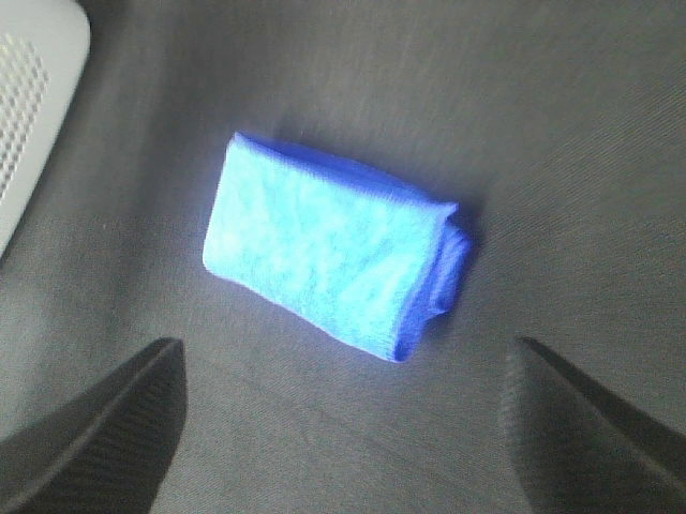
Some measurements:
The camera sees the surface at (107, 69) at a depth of 465 millimeters.
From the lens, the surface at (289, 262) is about 337 millimeters away.
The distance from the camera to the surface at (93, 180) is 475 millimeters.
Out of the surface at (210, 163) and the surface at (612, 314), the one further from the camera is the surface at (210, 163).
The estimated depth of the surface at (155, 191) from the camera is 441 millimeters.
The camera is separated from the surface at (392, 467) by 344 millimeters.
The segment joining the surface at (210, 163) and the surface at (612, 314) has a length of 293 millimeters.
